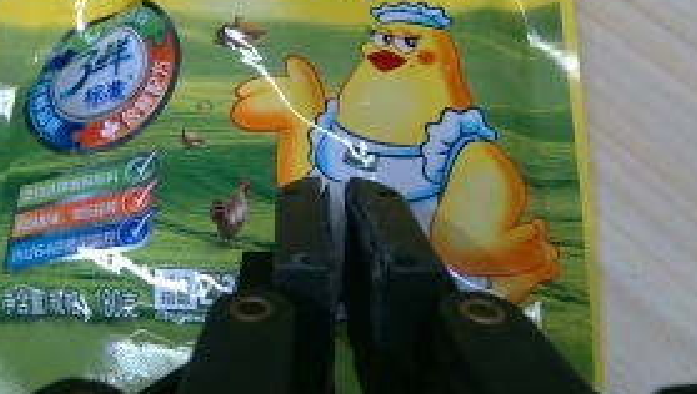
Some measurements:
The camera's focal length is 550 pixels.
Depth to the spot at pixel (655, 233), please.
[A] 24.8cm
[B] 13.5cm
Answer: [B] 13.5cm
is the camera less than 17cm away from the spot at pixel (445, 150)
[A] Yes
[B] No
Answer: [A] Yes
Compute the depth of the spot at pixel (88, 13) in camera coordinates.
[A] 13.4cm
[B] 28.2cm
Answer: [A] 13.4cm
